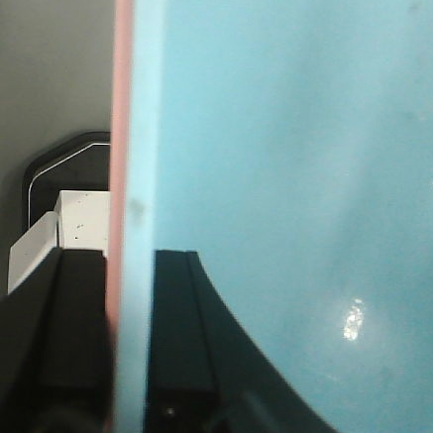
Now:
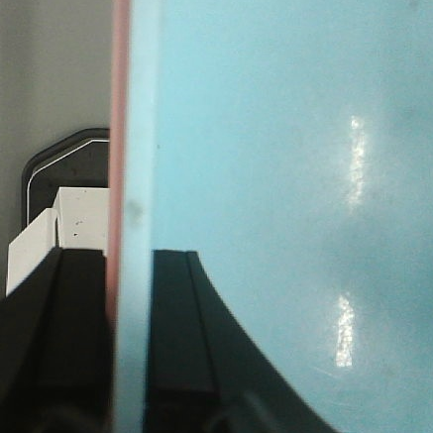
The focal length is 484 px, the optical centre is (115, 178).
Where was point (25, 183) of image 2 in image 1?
[26, 186]
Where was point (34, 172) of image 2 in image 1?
[35, 176]
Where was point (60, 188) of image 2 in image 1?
[61, 191]
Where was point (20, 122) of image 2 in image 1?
[20, 125]
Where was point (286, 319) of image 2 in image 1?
[287, 325]
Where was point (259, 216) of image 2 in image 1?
[259, 223]
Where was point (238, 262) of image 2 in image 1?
[238, 269]
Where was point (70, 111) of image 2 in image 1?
[71, 114]
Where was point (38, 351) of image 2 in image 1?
on the gripper
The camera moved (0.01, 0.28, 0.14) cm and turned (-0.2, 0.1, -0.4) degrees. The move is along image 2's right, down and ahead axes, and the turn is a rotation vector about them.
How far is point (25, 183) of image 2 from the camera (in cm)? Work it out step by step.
In image 1: (26, 186)
Lens distortion: small
Corrected for the turn = (26, 186) rotated by (0.2, -0.1, 0.4) degrees = (25, 184)
Disparity in y = 184 − 183 = 1 px, too small to triangulate
Depth by eye ≈ 97.9 cm
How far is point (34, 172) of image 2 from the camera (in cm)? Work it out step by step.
In image 1: (35, 176)
Lens distortion: small
Corrected for the turn = (35, 176) rotated by (0.2, -0.1, 0.4) degrees = (34, 174)
Disparity in y = 174 − 172 = 2 px, too small to triangulate
Depth by eye ≈ 94.3 cm
